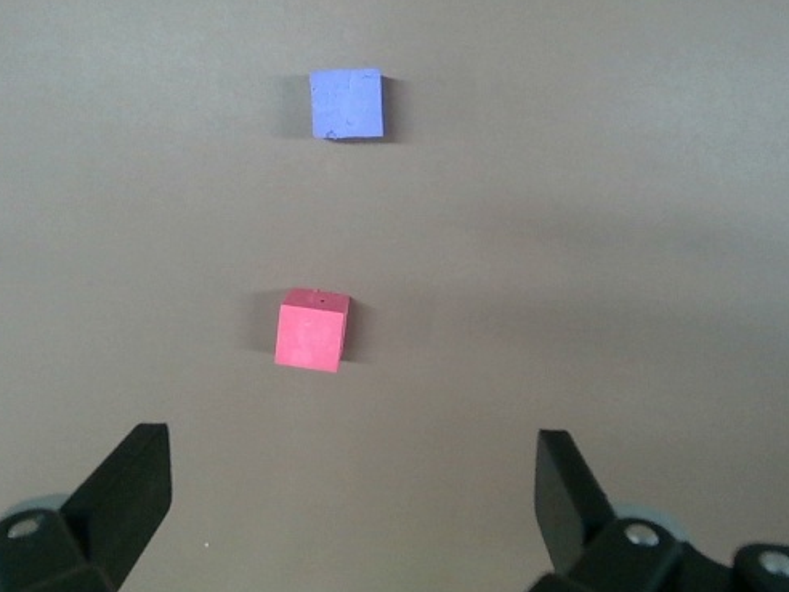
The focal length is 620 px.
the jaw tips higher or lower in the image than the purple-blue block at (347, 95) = lower
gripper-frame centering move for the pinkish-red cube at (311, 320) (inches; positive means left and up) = 2.6, -2.3
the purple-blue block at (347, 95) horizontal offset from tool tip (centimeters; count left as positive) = 3.1
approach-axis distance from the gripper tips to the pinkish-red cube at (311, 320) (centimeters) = 41.1
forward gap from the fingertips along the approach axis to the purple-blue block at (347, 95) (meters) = 0.396
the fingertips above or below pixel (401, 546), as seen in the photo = above
